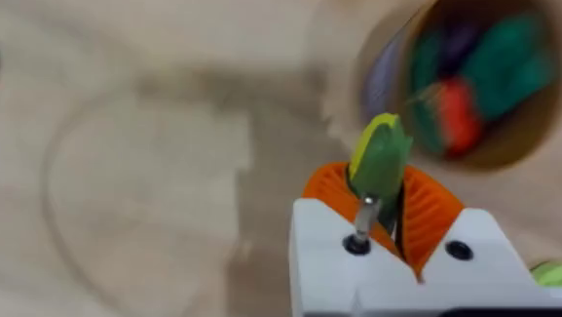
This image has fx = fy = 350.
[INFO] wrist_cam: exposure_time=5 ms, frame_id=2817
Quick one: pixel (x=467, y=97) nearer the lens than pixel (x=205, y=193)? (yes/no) yes
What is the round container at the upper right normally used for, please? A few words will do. Holding or storing things
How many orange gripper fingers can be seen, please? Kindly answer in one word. Two
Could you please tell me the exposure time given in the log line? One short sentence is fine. The exposure time is 5 ms.
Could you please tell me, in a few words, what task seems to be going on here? Picking up a green and yellow object
